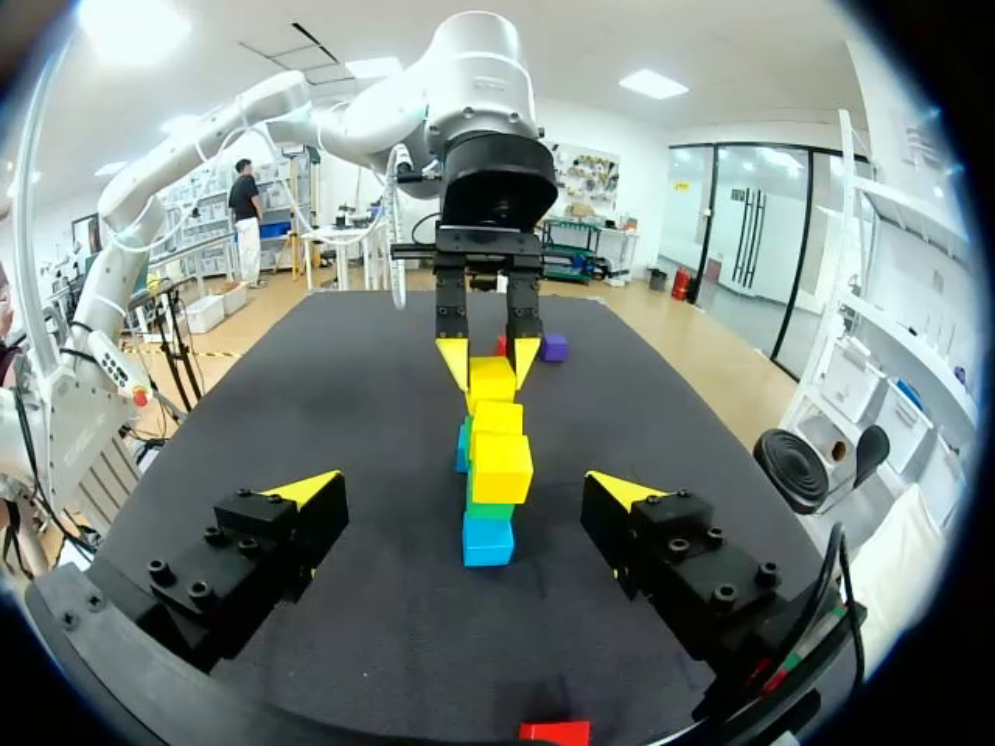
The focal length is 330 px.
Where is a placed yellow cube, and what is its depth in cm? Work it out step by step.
Pixel: (495, 415)
Opposite edges: (471, 426), (523, 426)
Apparent span = 523 - 471 = 52 px
Physical span: about 3.1 cm
Distance from the camera = focal length * physical span / apparent span = 330 * 3.1 / 52 = 19.7 cm
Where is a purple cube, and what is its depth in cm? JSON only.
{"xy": [554, 348], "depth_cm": 45.3}
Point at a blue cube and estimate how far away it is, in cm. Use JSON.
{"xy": [488, 540], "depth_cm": 18.4}
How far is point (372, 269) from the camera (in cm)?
263.2
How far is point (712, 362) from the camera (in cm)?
224.7
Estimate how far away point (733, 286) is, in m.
3.05
